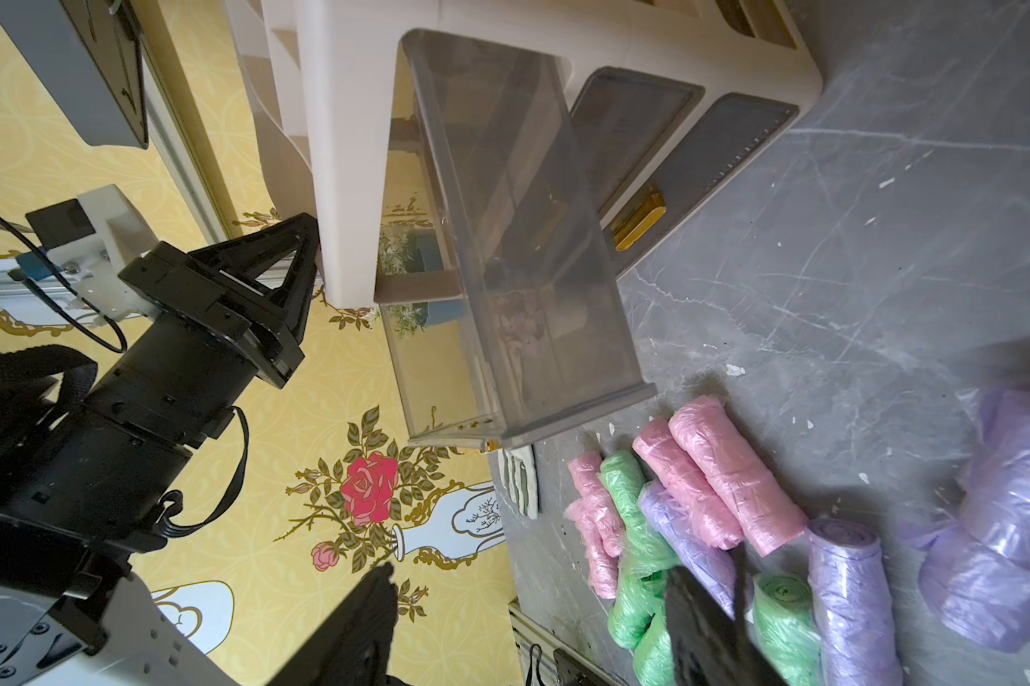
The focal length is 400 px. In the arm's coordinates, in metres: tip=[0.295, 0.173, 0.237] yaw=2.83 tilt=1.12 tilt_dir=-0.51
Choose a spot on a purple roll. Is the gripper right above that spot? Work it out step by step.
Purple roll: at (862, 675)
Where the gripper would land: (953, 412)
Offset right in the image ~ 0.004 m
Offset up in the image ~ -0.136 m
Image right, in the arm's axes = (cos(yaw), sin(yaw)) = (cos(2.83), sin(2.83)) = (-0.952, 0.307)
Image up, in the arm's axes = (-sin(yaw), cos(yaw)) = (-0.307, -0.952)
Move = offset right * image right + offset up * image up = 0.004 * (-0.952, 0.307) + (-0.136) * (-0.307, -0.952) = (0.038, 0.131) m
Goal = tip + move = (0.295, 0.173) + (0.038, 0.131) = (0.333, 0.304) m
Distance to move = sqrt(0.038**2 + 0.131**2) = 0.136 m
Lined up (within 0.02 m)? 0.136 >= 0.02, so no
